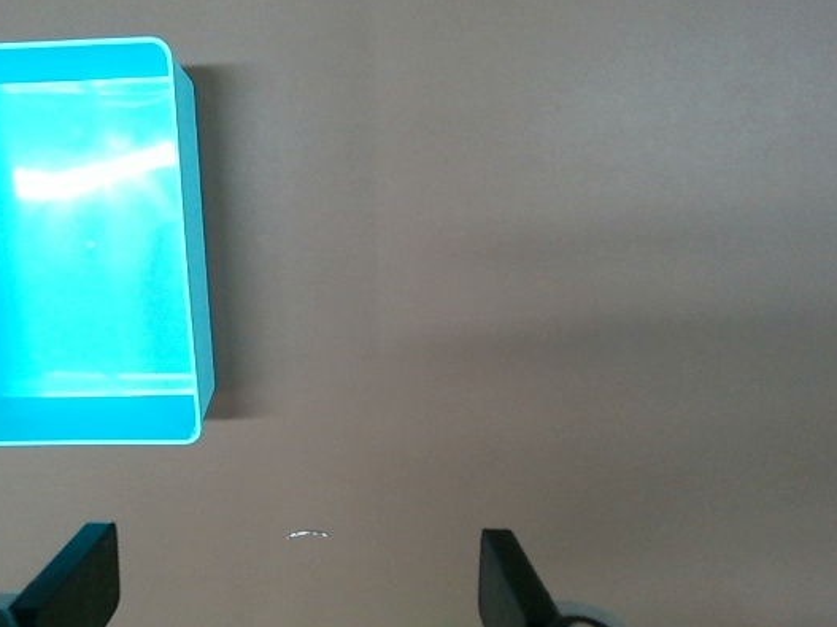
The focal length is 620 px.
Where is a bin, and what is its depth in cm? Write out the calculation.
Position in the image: (196, 246)
Edge pixels: (22, 43), (51, 445)
Span in the image = √((51 − 22)² + (445 − 43)²) = 403 px
Real span ≈ 32.4 cm
Distance from the camera = focal length × real span ÷ span in the image = 620 × 32.4 ÷ 403 = 49.8 cm
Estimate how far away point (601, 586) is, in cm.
66.0
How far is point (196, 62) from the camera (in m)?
0.55
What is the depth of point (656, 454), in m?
0.62
